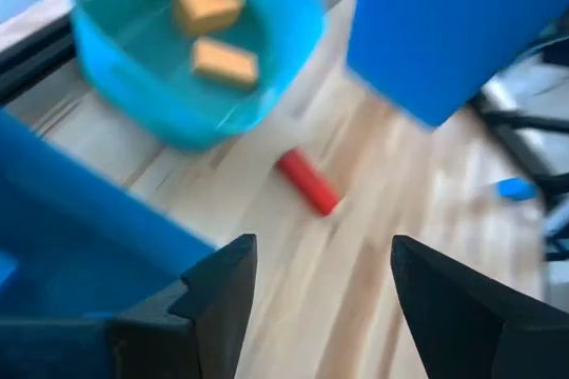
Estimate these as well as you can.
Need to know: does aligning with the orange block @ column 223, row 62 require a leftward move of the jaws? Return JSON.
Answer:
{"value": true}
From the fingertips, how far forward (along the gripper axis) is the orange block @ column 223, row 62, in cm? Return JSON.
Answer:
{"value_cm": 25.1}
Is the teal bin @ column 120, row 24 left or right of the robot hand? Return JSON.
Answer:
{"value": "left"}
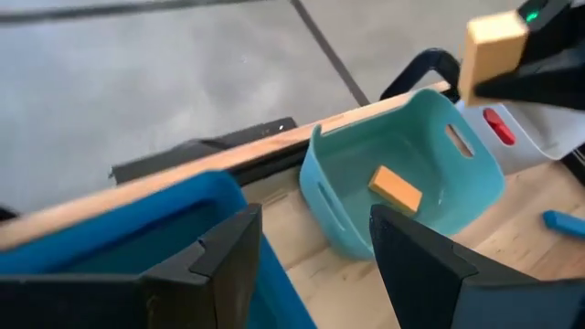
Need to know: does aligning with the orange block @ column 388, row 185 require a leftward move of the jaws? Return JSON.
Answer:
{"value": false}
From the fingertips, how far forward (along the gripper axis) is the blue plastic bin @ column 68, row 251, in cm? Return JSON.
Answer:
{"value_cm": 8.8}
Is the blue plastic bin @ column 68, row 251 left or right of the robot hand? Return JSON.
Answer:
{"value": "left"}
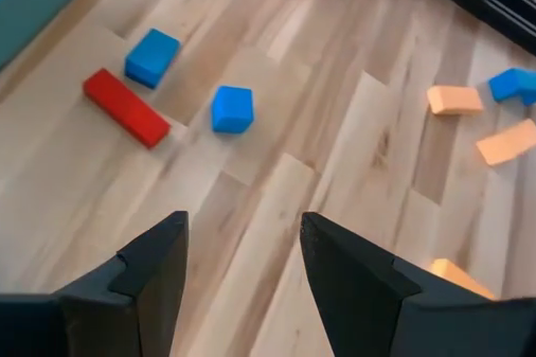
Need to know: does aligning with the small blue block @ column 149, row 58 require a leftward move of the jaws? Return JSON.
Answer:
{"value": true}
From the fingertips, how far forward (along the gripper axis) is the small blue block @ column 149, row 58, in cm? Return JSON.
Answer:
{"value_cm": 21.1}
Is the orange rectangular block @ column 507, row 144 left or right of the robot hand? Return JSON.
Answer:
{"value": "right"}
